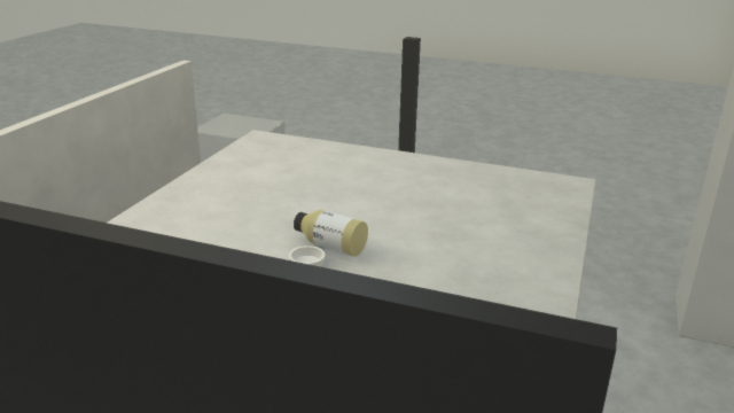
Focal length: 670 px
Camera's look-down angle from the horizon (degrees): 26 deg
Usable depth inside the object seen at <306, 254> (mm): 13 mm
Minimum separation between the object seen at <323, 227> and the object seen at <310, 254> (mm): 12 mm
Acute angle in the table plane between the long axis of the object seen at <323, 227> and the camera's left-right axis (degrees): 30 deg
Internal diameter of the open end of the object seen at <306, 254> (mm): 45 mm
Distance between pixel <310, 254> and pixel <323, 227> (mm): 44 mm
